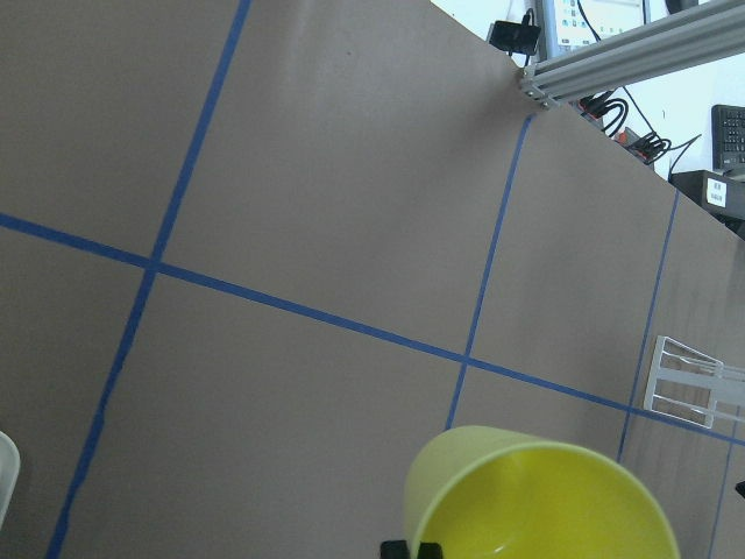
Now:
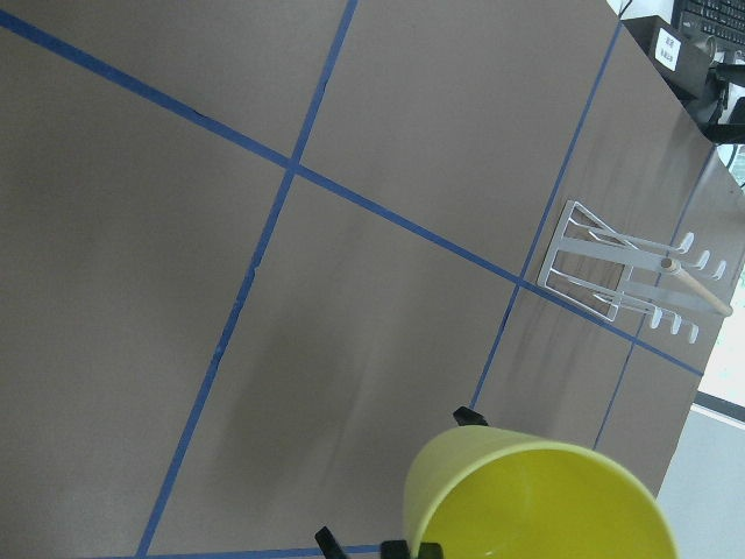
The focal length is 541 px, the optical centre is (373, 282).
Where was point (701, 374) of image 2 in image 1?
out of view
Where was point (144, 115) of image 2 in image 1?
[381, 351]
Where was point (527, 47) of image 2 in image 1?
[612, 234]
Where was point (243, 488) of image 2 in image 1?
out of view
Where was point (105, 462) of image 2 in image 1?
out of view
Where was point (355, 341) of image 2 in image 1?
hidden
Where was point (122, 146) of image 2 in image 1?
[370, 373]
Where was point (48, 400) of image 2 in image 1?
out of view
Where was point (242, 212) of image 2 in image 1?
[438, 400]
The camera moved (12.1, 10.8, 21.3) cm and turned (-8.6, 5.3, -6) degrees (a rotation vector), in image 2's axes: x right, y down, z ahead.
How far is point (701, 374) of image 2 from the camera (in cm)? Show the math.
Match in image 1: out of view, so can't triangulate
Depth ≈ 119.7 cm
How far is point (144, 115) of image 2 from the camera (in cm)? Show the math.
Match in image 1: (381, 351)
Lens distortion: small
Without the rotation = (381, 351) rotated by (8.6, -5.3, 6) degrees = (328, 267)
Disparity in x = 328 − 144 = 184 px
Pixels from centre = 328 − 373 = -45 px
Depth = (focal length × move right − pixels from centre × move ahead) ÷ disparity = (541 × 12.1 − (-45) × 21.3) ÷ 184 = (6546.1 − (-958.5)) ÷ 184 = 7504.6 ÷ 184 = 40.8 cm
